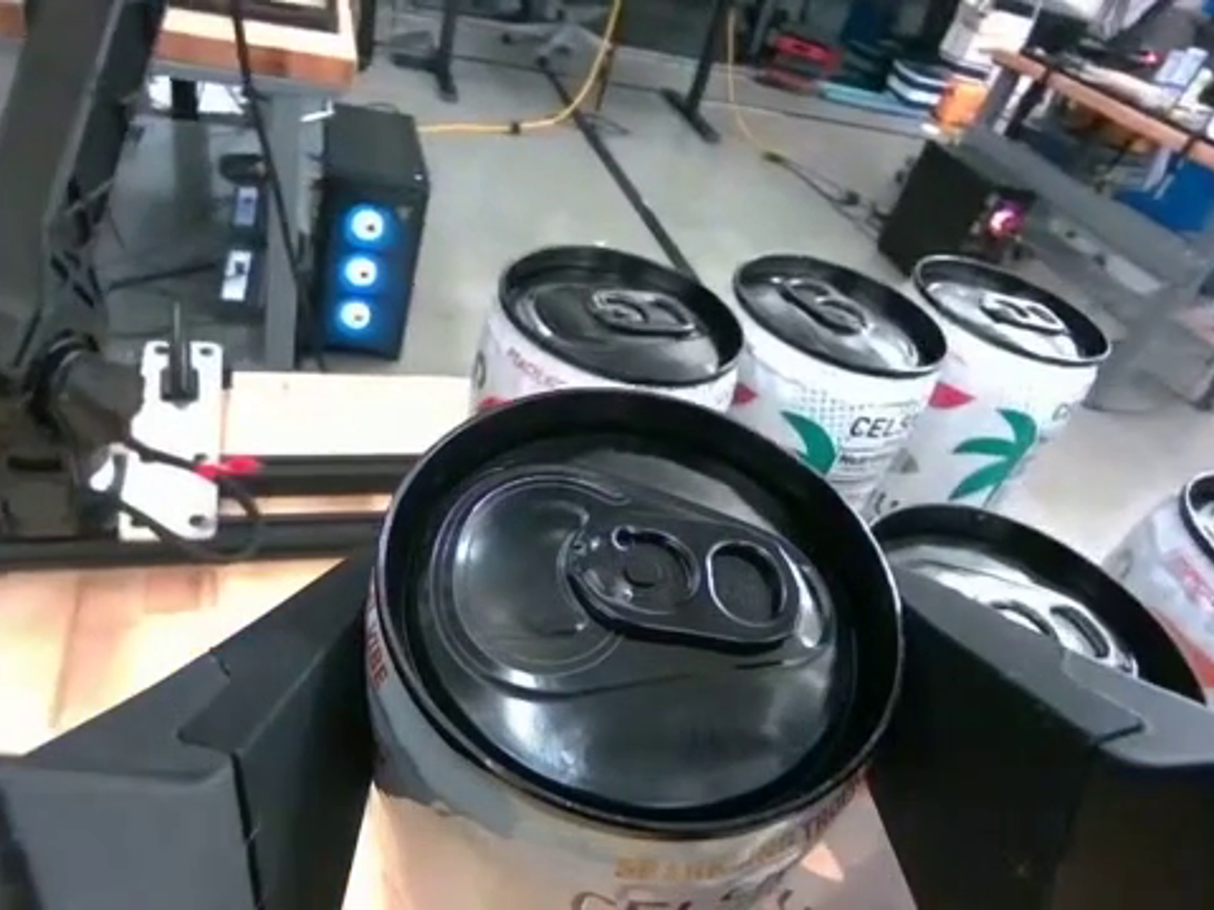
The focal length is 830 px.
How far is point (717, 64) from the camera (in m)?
4.575
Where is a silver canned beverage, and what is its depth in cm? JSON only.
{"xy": [1028, 350], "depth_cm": 20.9}
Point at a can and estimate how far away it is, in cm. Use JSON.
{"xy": [636, 623], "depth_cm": 8.0}
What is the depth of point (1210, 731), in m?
0.061
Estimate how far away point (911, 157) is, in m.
4.573
